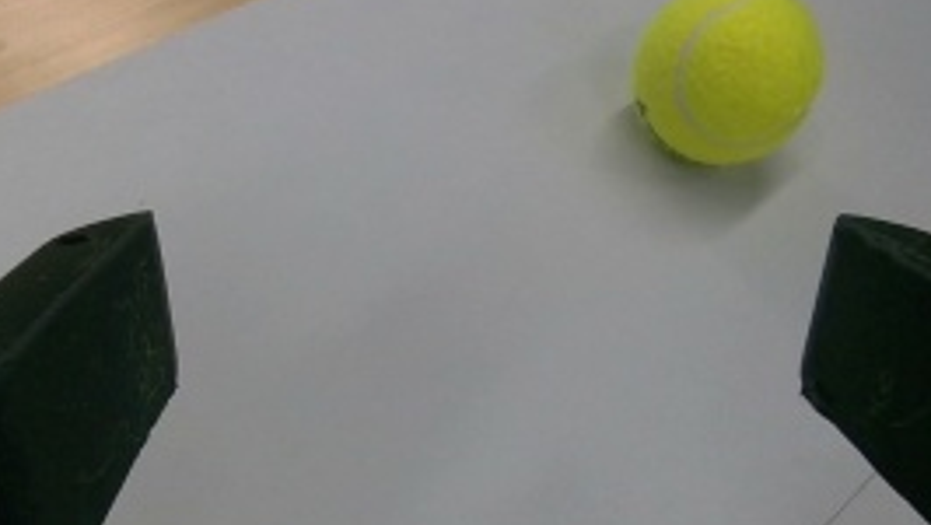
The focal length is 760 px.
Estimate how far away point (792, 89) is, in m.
0.256
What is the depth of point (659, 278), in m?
0.268
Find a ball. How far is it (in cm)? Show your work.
Pixel: (726, 68)
Endpoints: (665, 6), (792, 132)
Apparent size = √((792 − 665)² + (132 − 6)²) = 179 px
True size ≈ 6.3 cm
Distance = focal length × true size ÷ apparent size = 760 × 6.3 ÷ 179 = 26.7 cm
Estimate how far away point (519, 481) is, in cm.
22.4
